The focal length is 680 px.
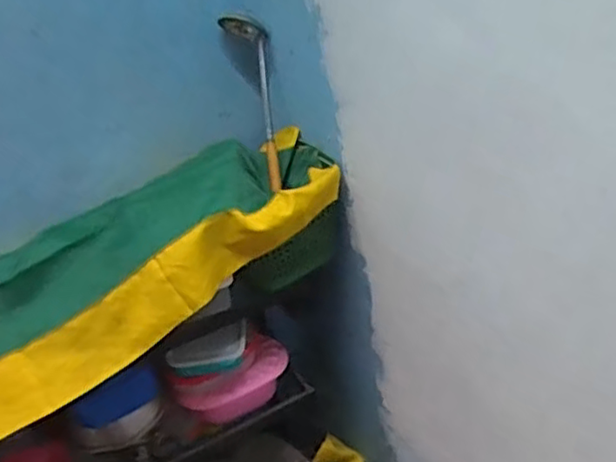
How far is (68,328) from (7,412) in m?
0.145

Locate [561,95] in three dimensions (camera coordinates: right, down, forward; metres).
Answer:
(0.282, -0.151, 0.750)

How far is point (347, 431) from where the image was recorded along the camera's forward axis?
1410 mm

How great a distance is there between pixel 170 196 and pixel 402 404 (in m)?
0.569

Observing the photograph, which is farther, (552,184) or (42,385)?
(42,385)

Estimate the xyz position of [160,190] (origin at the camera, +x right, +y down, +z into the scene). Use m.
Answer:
(-0.242, -0.066, 1.112)

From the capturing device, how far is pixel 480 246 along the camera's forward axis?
0.926 metres

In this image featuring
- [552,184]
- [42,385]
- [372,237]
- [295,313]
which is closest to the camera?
[552,184]

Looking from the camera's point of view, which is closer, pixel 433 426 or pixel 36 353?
pixel 36 353

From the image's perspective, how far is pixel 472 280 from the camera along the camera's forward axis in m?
0.953

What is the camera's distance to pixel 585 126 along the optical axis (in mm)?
729

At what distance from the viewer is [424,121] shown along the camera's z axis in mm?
964

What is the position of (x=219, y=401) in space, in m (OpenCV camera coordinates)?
(-0.162, 0.313, 1.240)

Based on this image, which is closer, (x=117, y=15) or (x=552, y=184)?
(x=552, y=184)

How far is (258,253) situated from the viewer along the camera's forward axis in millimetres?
1062

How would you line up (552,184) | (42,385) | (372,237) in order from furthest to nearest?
(372,237), (42,385), (552,184)

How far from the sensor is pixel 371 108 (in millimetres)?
1020

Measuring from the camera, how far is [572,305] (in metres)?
0.785

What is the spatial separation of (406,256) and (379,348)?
0.805 feet

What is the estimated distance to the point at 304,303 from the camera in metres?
1.248

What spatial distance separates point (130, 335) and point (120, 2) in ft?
2.133

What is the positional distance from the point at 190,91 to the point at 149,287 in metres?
0.673

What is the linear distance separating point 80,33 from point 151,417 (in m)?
0.727
